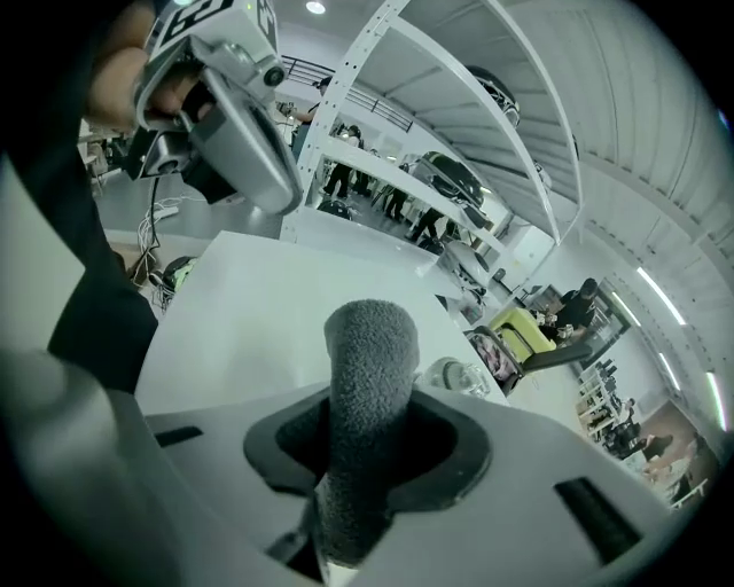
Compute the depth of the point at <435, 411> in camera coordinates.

approximately 6.3 cm

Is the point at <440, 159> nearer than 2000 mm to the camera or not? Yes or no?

yes

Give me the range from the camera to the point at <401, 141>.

approximately 415.1 cm

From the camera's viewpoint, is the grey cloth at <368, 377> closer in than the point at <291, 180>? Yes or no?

yes

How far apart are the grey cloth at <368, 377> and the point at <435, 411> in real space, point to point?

approximately 3.2 cm

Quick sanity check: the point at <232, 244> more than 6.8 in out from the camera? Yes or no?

yes

